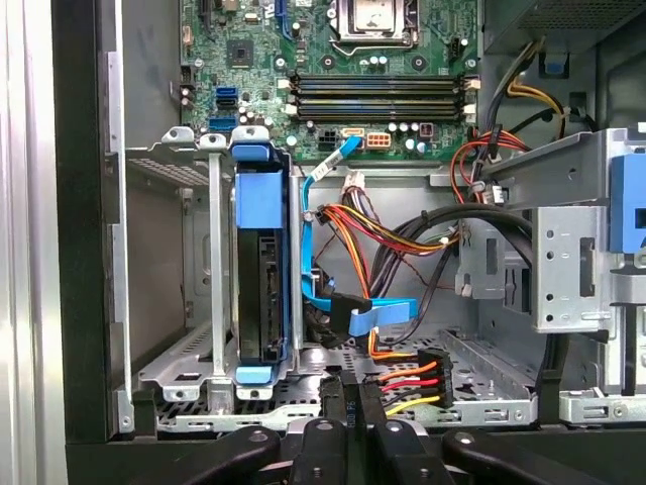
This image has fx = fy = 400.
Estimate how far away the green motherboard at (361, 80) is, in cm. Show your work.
Real size ≈ 22.9 cm
Opposite edges: (182, 80), (464, 80)
Size in pixels = 464 − 182 = 282 px
Distance = focal length × real size / size in pixels = 400 × 22.9 / 282 = 32.5 cm
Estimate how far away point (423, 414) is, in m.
0.182
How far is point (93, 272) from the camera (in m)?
0.174
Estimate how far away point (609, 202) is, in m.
0.191
